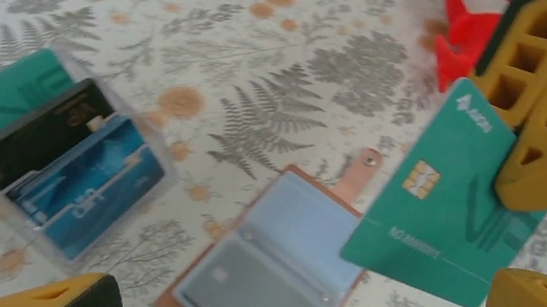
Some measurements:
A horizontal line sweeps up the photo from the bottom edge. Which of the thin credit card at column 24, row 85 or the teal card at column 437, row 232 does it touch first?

The teal card.

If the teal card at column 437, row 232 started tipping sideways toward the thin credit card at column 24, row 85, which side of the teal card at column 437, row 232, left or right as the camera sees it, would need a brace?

Left.

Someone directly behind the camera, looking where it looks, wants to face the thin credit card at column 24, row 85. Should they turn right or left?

Left.

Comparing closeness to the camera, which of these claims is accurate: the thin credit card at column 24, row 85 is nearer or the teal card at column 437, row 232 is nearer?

The teal card is nearer.

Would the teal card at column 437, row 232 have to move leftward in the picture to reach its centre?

Yes.

